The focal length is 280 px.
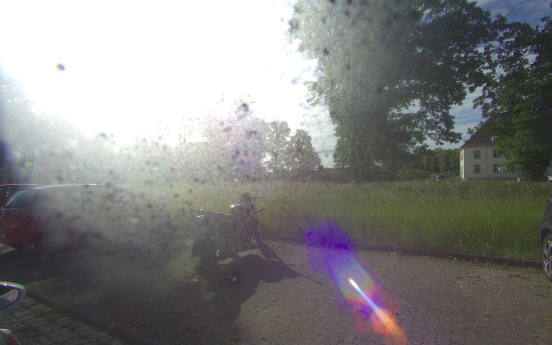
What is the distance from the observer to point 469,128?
42.2 metres

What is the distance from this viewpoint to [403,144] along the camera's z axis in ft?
80.8

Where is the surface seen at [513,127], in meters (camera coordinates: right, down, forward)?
(31.54, -6.41, 37.60)

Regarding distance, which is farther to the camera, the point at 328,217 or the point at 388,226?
the point at 328,217

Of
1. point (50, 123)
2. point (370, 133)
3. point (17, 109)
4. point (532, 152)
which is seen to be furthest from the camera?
point (50, 123)

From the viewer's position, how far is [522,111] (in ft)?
131

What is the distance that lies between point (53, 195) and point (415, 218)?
8.06 metres

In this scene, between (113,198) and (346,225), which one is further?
(113,198)

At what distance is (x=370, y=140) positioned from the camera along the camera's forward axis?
20.5 meters

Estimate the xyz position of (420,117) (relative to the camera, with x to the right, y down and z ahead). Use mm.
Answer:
(13049, -5246, 25522)

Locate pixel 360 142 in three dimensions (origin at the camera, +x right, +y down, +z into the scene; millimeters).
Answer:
(6098, -2473, 20446)

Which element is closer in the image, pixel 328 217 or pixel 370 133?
pixel 328 217

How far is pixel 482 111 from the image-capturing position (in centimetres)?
4278

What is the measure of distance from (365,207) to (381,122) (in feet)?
49.2

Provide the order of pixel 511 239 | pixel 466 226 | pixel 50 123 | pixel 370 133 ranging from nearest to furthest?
pixel 511 239
pixel 466 226
pixel 370 133
pixel 50 123

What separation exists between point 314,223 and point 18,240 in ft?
20.7

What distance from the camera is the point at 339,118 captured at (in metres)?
28.1

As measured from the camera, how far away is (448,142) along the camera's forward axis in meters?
25.5

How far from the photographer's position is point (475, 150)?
78.0 metres

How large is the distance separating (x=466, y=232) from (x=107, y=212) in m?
8.16

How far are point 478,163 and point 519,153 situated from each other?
49163mm

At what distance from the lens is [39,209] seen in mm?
5893

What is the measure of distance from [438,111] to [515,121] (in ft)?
66.7
